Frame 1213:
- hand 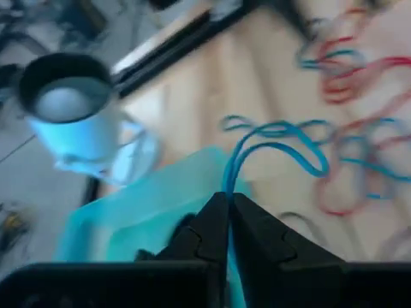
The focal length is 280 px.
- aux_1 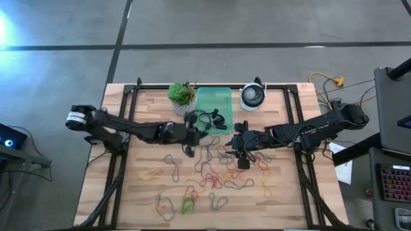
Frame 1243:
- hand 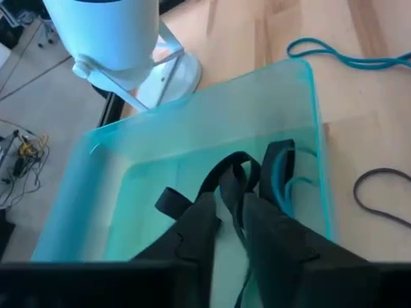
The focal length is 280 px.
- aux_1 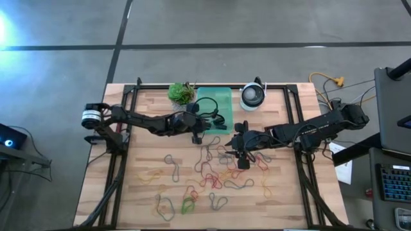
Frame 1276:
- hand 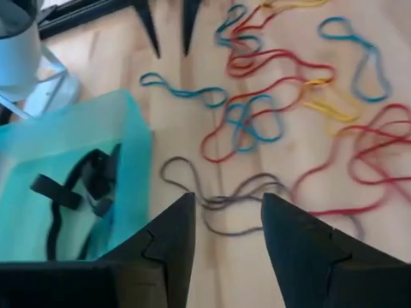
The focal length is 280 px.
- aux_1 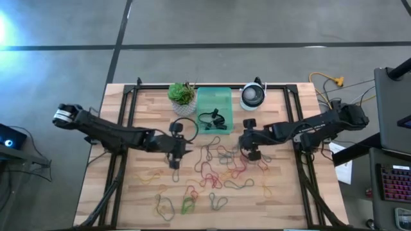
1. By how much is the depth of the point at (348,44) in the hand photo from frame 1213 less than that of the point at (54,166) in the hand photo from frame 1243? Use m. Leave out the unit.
1.998
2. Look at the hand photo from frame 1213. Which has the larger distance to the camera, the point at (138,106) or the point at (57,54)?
point at (138,106)
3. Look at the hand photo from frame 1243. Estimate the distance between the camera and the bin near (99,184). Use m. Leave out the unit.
0.324
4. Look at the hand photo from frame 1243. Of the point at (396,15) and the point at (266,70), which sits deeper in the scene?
point at (396,15)
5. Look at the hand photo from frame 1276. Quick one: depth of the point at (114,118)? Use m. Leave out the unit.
0.344
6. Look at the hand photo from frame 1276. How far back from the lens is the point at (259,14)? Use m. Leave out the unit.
0.404
